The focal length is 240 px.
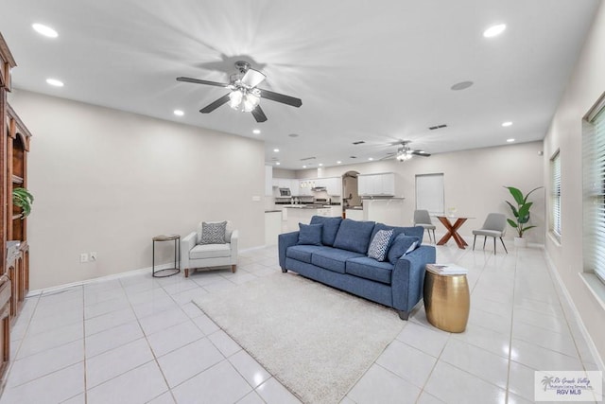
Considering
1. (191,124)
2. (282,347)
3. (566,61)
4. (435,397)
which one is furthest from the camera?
(191,124)

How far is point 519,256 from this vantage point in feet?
16.1

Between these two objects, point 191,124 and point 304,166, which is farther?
point 304,166

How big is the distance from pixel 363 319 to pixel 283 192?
836 cm

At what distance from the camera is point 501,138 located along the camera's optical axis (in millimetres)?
5590

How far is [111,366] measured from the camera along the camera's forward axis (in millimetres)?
1834

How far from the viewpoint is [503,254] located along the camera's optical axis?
16.6 feet

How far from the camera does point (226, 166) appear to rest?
512 centimetres

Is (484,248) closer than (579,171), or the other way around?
(579,171)

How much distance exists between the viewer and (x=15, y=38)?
2.13 meters

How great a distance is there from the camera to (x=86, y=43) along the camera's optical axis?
224 centimetres

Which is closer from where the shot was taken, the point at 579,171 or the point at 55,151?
the point at 579,171

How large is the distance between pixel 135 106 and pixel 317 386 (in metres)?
4.36

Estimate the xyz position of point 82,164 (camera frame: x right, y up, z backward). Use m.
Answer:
(-3.26, 0.56, -3.51)

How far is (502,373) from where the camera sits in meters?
1.72

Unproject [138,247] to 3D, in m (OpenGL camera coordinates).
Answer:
(-2.76, -0.76, -3.99)

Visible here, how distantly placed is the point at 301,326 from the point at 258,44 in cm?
275

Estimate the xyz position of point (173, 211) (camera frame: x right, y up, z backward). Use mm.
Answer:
(-2387, -175, -4379)

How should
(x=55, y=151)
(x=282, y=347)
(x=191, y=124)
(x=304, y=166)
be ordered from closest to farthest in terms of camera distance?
(x=282, y=347) < (x=55, y=151) < (x=191, y=124) < (x=304, y=166)

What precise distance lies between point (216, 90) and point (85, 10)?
1.45 m

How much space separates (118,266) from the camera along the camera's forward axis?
379cm

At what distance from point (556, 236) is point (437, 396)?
14.5 feet

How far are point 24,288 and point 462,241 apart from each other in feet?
26.0
